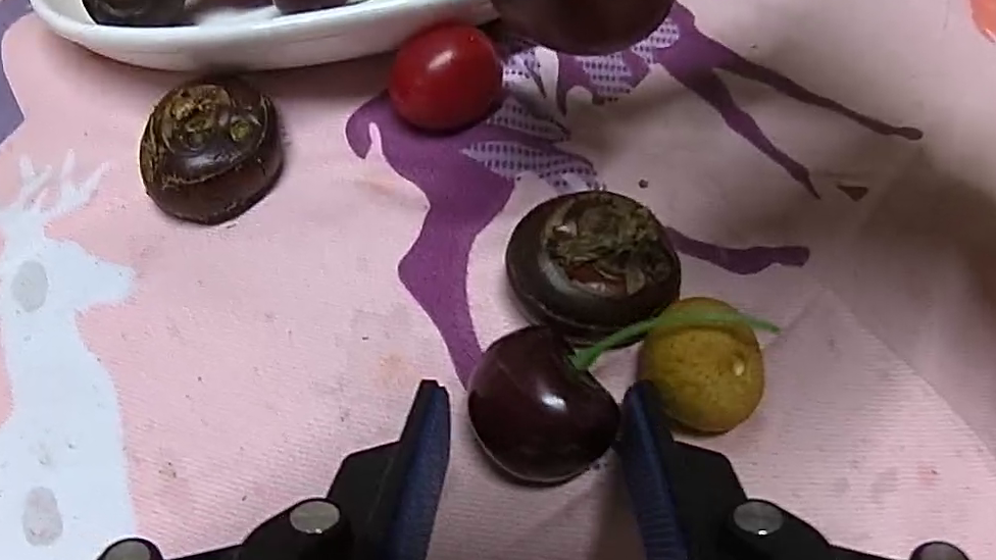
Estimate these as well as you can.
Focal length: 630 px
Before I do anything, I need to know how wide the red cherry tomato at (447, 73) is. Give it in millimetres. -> 33 mm
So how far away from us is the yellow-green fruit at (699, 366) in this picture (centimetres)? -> 11.5 cm
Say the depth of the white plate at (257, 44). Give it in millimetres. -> 145 mm
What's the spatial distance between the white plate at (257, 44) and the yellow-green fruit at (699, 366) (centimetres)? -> 13.0 cm
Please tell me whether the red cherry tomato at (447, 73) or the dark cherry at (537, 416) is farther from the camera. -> The red cherry tomato
